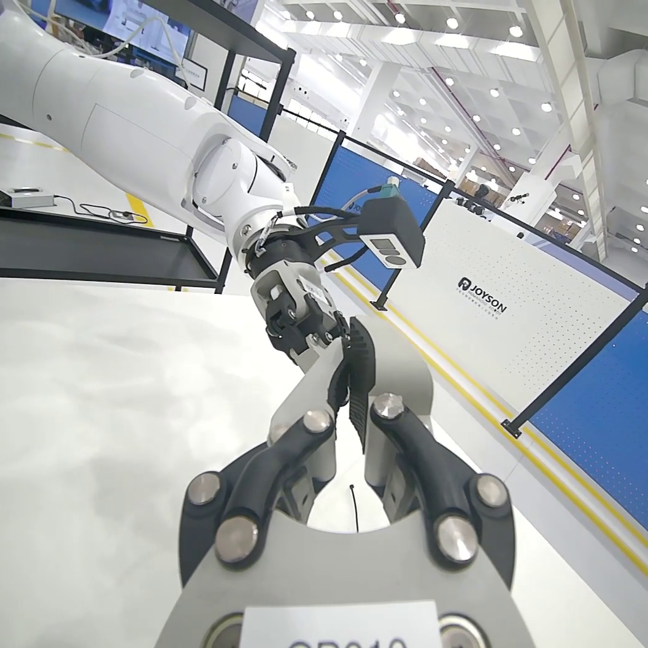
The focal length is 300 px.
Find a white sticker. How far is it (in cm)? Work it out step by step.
Location: (410, 624)
Opposite edges: (242, 624), (438, 624)
Size in the image = 438 - 242 = 196 px
Real size: about 3.2 cm
Distance = focal length * real size / size in the image = 300 * 3.2 / 196 = 4.9 cm
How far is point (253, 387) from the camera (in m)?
0.423
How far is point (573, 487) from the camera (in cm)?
166.6
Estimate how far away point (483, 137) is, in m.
5.382
